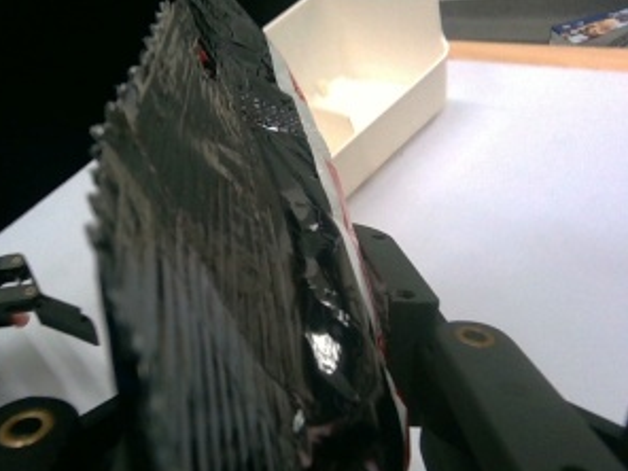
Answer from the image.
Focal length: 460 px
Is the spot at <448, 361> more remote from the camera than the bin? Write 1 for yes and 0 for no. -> 0
